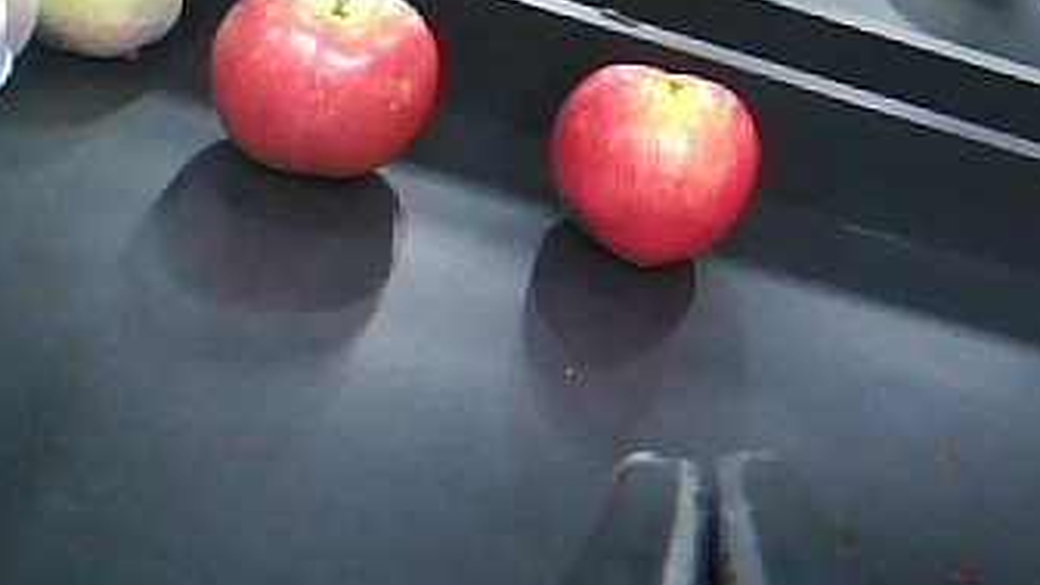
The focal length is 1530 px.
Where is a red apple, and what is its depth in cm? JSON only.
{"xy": [323, 60], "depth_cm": 66.1}
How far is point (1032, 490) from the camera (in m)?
0.664
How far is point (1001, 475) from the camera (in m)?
0.669
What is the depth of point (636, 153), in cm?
68.9
